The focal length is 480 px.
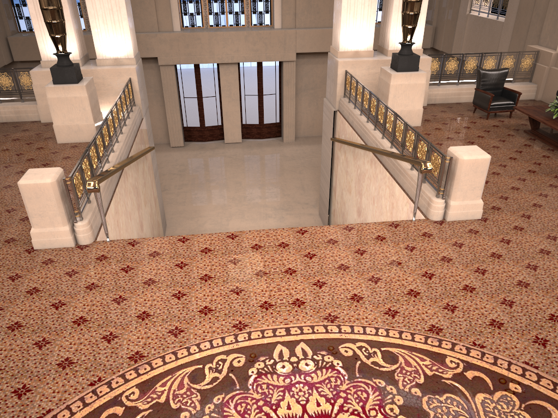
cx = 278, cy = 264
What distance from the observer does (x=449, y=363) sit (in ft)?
12.8

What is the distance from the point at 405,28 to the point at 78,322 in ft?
24.1

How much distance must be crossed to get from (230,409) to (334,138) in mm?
7181

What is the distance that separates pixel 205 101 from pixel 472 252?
13.4 meters

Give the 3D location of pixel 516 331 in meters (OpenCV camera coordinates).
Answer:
(2.08, 0.59, 4.20)

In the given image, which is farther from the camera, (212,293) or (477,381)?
(212,293)

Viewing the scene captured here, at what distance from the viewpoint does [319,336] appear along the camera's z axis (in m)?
4.18

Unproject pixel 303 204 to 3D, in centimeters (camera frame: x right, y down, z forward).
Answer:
(67, -163, 1306)

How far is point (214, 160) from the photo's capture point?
1587 centimetres

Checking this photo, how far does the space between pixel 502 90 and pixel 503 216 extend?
4.89m

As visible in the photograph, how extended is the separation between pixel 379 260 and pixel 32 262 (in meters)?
3.76

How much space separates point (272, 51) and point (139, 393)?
46.7 ft

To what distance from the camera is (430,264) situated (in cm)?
510

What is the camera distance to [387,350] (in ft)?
13.2

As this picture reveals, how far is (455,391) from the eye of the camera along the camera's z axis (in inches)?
144

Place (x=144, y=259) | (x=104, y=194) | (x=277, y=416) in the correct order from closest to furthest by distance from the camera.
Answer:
(x=277, y=416) → (x=144, y=259) → (x=104, y=194)

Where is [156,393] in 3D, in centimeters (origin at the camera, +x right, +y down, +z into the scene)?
(-93, 99, 366)

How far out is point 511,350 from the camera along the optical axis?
13.1 feet

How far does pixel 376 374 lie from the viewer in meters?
3.80

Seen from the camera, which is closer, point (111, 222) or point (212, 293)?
point (212, 293)

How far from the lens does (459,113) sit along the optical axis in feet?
32.0

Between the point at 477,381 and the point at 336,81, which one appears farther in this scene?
the point at 336,81

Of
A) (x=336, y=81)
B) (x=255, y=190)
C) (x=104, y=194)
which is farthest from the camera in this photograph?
(x=255, y=190)
